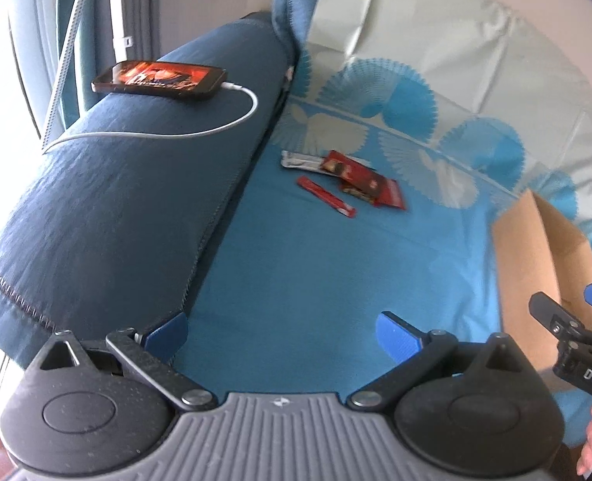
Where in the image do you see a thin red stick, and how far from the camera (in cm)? (325, 197), 46 centimeters
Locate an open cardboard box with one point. (532, 256)
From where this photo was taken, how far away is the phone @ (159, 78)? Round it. Approximately 27 centimeters.
